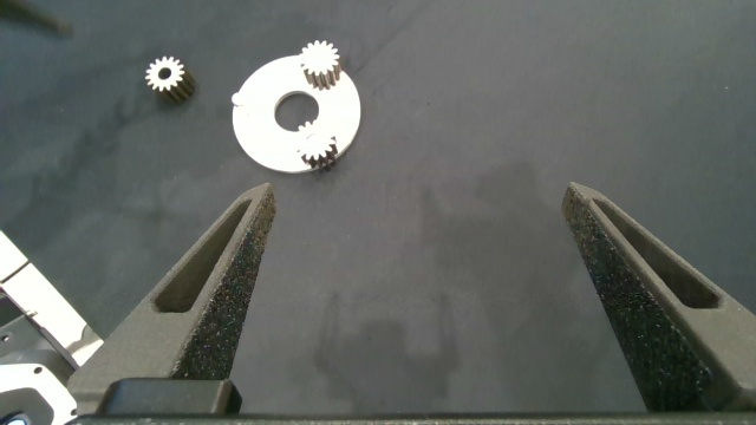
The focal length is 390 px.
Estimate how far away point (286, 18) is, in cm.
45.0
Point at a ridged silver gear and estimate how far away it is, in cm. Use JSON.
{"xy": [319, 151], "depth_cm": 37.4}
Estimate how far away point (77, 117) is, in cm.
42.3
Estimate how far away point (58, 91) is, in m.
0.431
